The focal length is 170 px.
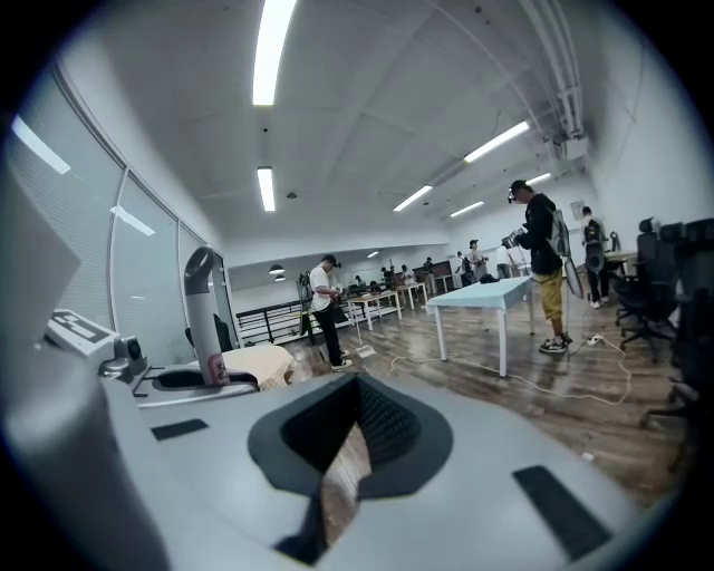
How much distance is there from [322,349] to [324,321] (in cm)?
116.0

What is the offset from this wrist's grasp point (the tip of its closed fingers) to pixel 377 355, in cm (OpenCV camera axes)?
(29.0, 91.0, 226.4)

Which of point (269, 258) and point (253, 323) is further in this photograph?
point (253, 323)

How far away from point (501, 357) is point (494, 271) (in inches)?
214.27

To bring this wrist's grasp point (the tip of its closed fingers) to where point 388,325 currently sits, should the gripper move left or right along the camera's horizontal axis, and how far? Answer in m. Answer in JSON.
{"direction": "right", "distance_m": 0.726}

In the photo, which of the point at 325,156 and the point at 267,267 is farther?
the point at 267,267

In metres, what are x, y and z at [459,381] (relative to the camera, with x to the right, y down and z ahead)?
(0.931, 0.853, 1.305)

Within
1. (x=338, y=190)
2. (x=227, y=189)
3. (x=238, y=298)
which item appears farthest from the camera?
(x=238, y=298)

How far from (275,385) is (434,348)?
208.3 centimetres

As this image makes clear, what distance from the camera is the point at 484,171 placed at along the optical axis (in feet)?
10.721

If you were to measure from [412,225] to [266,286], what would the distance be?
210.90 inches

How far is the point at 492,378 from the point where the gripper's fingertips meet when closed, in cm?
177.8

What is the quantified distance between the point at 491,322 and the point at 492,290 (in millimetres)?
1528

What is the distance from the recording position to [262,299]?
5017 millimetres

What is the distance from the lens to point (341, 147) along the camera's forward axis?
2.605 m

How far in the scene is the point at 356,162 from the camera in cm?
305.9

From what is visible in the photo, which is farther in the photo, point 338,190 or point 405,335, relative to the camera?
point 338,190

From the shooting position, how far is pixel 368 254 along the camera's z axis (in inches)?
230.37

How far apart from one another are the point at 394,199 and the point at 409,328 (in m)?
3.903

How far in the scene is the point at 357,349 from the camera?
2.630 meters

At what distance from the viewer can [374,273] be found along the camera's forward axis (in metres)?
5.848

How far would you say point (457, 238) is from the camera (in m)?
5.995

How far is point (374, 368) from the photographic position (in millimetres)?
1990

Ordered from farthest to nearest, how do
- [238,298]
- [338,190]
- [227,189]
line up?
[238,298] > [338,190] > [227,189]

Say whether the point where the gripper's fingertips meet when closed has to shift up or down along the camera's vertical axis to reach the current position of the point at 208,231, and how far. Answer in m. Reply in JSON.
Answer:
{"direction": "up", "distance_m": 1.193}

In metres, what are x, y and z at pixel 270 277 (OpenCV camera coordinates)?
(-2.912, -0.422, 5.189)

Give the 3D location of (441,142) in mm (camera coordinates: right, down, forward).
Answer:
(1686, -3013, 2559)
